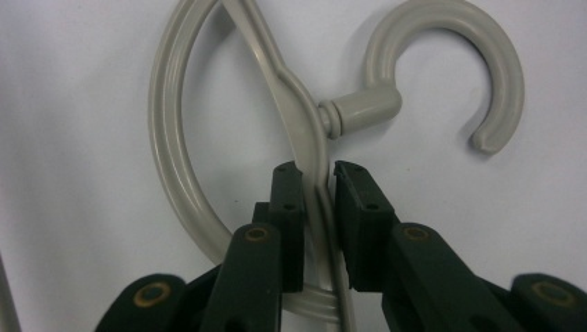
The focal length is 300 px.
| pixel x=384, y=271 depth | 7cm |
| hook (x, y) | x=508, y=72 |
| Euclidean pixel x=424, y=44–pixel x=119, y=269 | 14cm |
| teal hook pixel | teal hook not visible |
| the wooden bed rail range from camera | wooden bed rail not visible |
